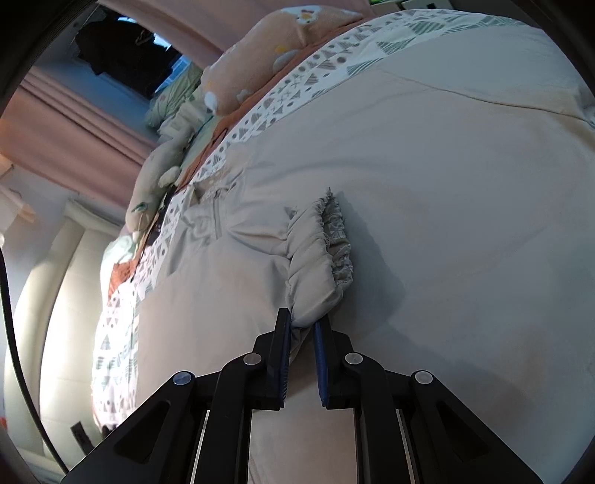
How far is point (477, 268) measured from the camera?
93 millimetres

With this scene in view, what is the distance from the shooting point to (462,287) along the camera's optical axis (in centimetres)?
9.5

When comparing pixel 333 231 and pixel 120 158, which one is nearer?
pixel 333 231

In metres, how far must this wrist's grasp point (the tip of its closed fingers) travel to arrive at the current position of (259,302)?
0.054

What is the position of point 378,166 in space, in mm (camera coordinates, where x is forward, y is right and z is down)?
(166, 61, -72)

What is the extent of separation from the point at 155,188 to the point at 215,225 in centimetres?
87.8

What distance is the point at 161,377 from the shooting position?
25.4 centimetres

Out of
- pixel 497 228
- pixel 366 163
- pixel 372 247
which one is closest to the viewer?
pixel 497 228

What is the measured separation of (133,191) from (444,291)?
1.285 meters

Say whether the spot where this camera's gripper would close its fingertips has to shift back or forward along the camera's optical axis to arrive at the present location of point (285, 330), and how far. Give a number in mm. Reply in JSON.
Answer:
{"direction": "back", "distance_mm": 30}

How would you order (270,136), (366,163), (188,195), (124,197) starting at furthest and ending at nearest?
(124,197) > (188,195) > (270,136) > (366,163)

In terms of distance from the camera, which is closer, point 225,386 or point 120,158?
point 225,386

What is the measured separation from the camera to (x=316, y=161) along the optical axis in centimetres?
22.4

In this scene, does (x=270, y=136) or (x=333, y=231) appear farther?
(x=270, y=136)

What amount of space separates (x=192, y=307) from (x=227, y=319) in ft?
0.278

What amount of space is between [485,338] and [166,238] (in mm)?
631

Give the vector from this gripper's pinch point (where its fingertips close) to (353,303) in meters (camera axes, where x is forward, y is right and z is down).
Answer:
(0.003, 0.030, -0.009)

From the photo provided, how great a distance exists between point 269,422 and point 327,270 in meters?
0.113

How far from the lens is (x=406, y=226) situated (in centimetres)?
13.1

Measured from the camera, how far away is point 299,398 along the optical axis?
125mm

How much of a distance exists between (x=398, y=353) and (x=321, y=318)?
0.045 metres

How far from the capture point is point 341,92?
261 mm

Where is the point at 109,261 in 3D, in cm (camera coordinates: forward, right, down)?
(101.3, -114.3, 2.7)

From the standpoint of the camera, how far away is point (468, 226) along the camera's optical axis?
0.103 metres

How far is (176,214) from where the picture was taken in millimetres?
542

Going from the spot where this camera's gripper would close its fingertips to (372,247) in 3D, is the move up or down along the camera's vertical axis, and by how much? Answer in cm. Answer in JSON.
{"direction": "up", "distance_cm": 4.2}

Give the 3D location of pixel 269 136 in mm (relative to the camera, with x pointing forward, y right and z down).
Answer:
(338, -52, -197)
